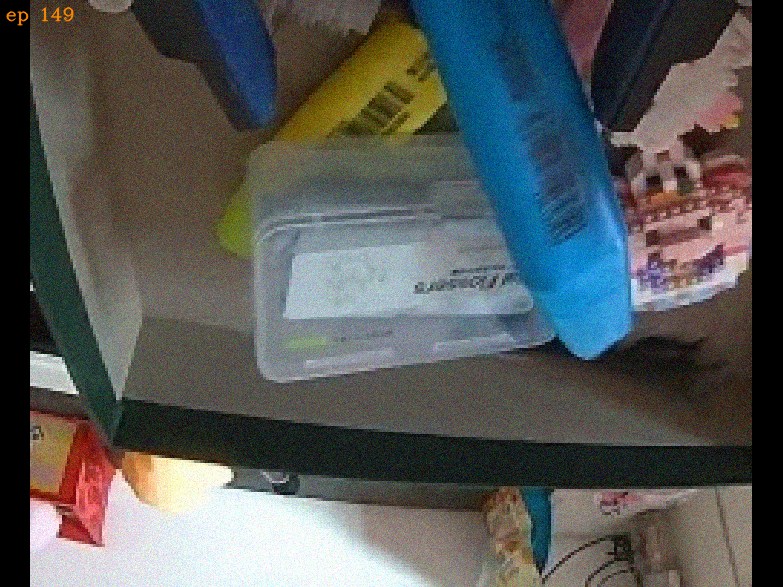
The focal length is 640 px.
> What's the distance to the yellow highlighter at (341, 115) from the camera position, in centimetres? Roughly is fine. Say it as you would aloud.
Fifteen centimetres
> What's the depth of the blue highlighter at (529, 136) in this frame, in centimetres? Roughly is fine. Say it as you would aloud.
Eleven centimetres
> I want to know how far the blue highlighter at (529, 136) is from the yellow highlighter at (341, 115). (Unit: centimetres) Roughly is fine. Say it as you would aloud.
Six centimetres
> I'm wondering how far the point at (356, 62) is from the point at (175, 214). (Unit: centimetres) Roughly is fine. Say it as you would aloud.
Eight centimetres
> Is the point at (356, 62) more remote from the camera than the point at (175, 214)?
Nope
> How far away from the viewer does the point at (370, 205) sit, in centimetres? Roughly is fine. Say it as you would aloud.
Fourteen centimetres
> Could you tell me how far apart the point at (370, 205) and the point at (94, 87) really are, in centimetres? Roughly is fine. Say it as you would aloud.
Eight centimetres
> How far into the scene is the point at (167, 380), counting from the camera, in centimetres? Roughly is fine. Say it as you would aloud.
Twenty-two centimetres
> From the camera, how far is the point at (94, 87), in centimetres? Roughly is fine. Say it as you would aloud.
Fourteen centimetres
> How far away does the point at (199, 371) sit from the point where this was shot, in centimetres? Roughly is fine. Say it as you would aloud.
Twenty-two centimetres
